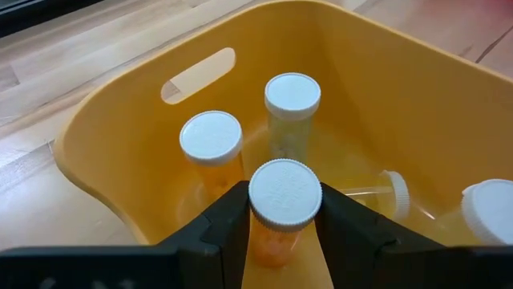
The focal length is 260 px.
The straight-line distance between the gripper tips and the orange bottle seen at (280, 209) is 2.4 centimeters.
